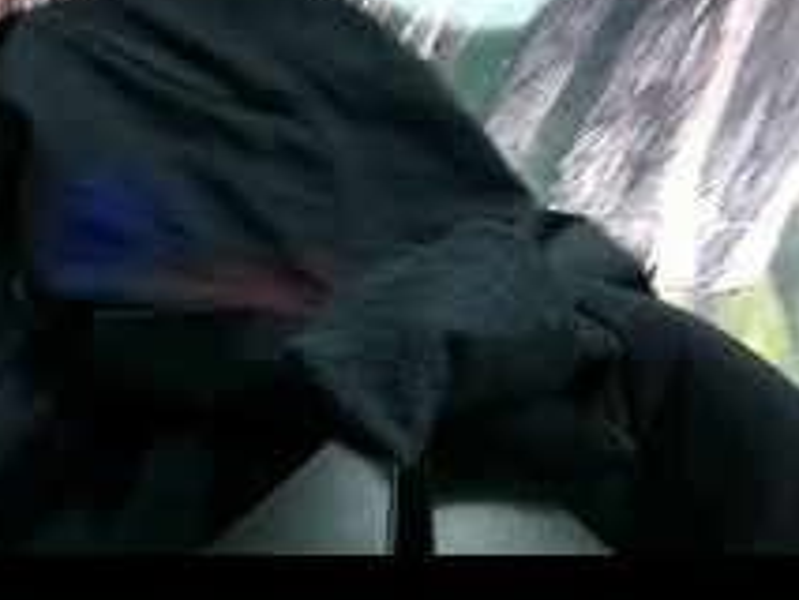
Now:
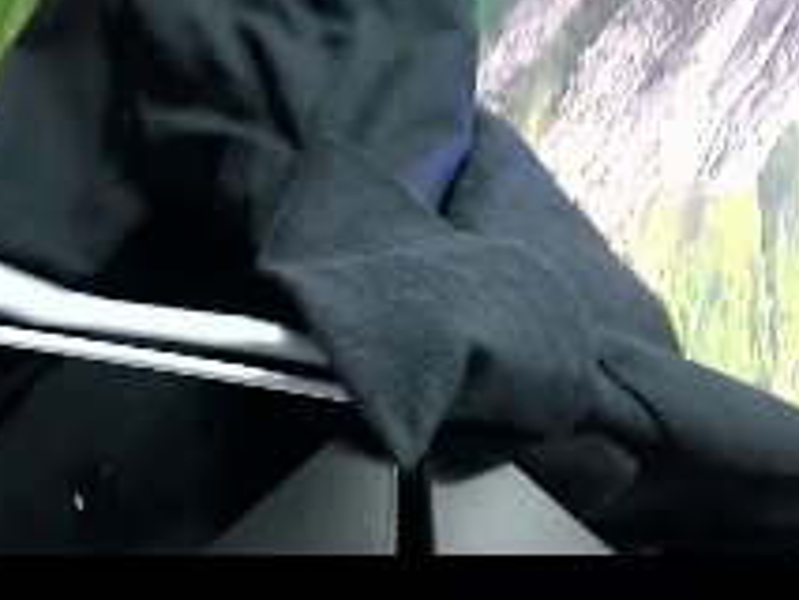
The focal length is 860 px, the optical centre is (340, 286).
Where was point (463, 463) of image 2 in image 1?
on the gripper
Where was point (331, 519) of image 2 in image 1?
on the gripper
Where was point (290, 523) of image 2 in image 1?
on the gripper
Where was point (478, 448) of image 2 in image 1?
on the gripper
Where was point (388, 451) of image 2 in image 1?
on the gripper
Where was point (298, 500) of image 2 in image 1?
on the gripper
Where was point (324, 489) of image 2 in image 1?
on the gripper
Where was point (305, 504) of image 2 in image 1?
on the gripper
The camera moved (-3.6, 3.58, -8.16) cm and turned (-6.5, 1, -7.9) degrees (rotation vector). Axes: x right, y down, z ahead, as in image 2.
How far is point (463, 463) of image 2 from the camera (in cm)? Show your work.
In image 1: it moves with the camera, so can't triangulate
Estimated depth: about 13.0 cm
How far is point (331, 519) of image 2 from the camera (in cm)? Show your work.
In image 1: it moves with the camera, so can't triangulate
Estimated depth: about 11.1 cm
